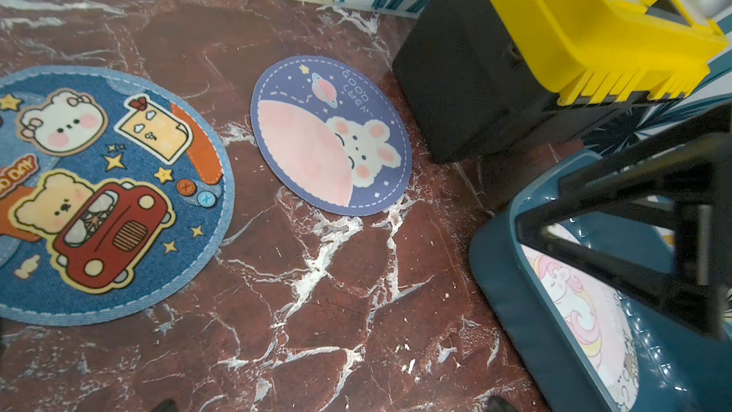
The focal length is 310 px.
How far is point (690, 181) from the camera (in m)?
0.11
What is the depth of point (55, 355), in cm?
17.5
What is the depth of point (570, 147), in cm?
50.5
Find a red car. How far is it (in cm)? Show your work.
Pixel: (105, 240)
Edges: (80, 209), (141, 256)
Apparent size = sqrt((141 - 80)^2 + (256 - 209)^2) = 77 px
Physical size: about 4.8 cm
Distance = focal length * physical size / apparent size = 310 * 4.8 / 77 = 19.3 cm
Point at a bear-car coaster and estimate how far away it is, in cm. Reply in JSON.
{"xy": [69, 178], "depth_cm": 20.6}
